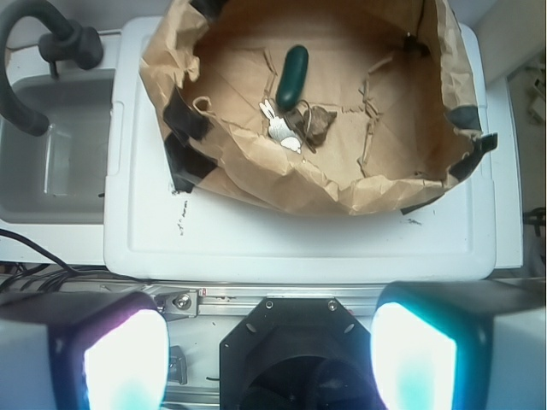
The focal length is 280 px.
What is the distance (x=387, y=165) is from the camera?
27.9 cm

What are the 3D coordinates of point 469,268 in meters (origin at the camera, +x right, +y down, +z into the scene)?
(0.212, 0.060, 0.271)

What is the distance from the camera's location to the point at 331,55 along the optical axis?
29.5cm

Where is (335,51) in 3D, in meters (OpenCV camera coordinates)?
(0.081, -0.169, 0.295)

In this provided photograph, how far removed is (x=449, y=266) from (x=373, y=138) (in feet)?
0.492

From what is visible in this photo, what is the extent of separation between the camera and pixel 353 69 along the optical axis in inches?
11.52

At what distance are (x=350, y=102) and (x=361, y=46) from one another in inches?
2.51

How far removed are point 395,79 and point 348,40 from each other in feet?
0.215

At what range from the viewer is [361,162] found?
28.3 cm

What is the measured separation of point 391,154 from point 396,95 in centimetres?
6.3

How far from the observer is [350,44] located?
0.293 m

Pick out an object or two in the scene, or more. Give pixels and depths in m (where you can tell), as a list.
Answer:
- brown paper bowl (257,175)
- white tabletop (257,243)
- crumpled brown scrap (318,125): 0.273 m
- black base plate (299,342)

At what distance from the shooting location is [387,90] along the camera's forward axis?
0.287 meters

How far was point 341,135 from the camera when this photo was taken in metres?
0.287

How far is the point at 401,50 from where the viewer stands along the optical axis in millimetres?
281
